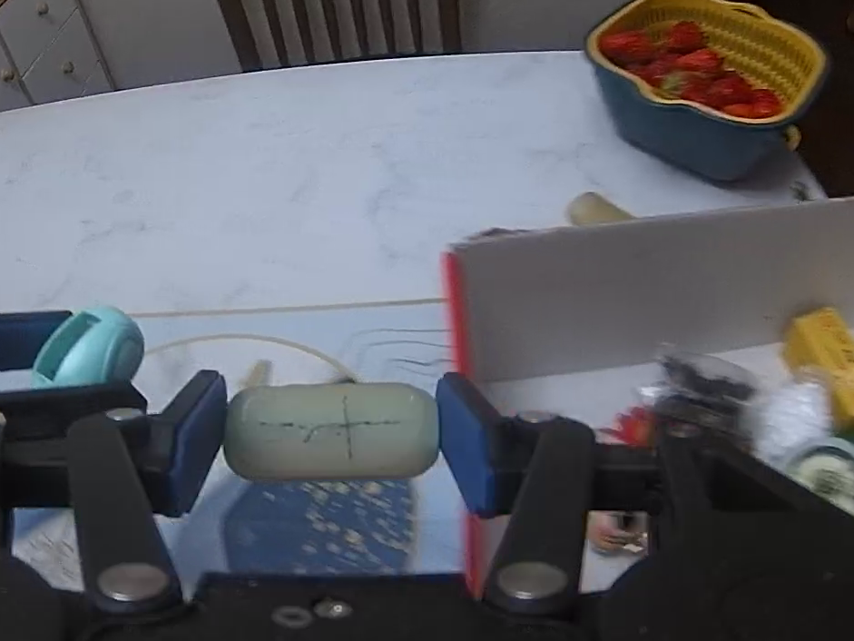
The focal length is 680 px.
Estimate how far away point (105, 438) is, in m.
0.089
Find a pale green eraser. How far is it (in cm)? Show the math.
Location: (291, 431)
Edges: (330, 384), (332, 479)
Span in the image = sqrt((332 - 330)^2 + (479 - 384)^2) = 95 px
Actual span ≈ 2.1 cm
Depth = focal length * actual span / span in the image = 680 * 2.1 / 95 = 15.0 cm
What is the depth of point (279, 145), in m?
0.572
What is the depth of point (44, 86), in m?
1.167
